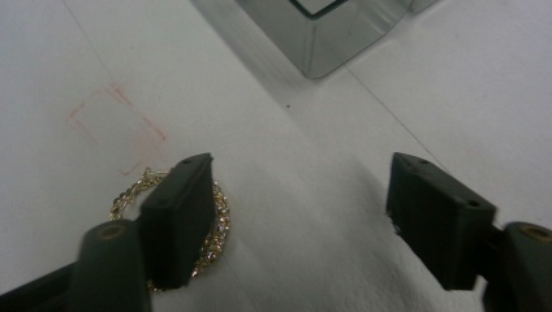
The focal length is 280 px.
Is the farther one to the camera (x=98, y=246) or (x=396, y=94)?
(x=396, y=94)

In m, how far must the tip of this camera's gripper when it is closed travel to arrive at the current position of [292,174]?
0.005

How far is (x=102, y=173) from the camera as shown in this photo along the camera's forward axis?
121 millimetres

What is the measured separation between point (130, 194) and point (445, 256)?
0.113 meters

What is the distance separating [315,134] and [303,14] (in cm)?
5.0

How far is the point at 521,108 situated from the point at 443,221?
9.3cm

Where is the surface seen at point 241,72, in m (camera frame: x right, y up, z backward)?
(-0.016, 0.039, -0.133)

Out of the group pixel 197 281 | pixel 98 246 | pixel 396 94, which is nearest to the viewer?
pixel 98 246

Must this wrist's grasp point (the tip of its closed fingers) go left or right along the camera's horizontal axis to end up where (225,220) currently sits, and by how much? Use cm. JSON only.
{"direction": "left", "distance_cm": 2.8}

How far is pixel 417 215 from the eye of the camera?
7.8 centimetres

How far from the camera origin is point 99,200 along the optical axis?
118 mm

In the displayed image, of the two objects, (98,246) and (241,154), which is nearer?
(98,246)

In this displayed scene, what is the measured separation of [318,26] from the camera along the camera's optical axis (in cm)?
8.9

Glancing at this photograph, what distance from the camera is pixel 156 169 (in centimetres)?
12.0

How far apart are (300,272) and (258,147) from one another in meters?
0.052

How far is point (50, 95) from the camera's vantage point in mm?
134

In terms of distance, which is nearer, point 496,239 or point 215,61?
point 496,239

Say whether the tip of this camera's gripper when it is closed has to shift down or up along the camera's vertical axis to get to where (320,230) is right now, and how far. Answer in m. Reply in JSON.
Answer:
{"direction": "down", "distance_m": 0.023}

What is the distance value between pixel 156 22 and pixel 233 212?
0.106 meters

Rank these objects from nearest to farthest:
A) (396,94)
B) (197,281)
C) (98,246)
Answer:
(98,246) → (197,281) → (396,94)

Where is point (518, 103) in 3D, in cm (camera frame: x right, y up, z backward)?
(10.7, 2.3, -12.3)

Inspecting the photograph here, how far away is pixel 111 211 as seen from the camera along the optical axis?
0.115 m

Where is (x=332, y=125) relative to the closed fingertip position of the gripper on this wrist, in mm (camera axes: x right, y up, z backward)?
(16, 20, -11)

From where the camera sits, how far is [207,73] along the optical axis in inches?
5.26

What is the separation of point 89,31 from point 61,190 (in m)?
0.083

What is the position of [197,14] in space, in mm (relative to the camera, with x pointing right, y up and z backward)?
(-40, 72, -144)

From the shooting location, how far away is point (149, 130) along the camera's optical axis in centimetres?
12.6
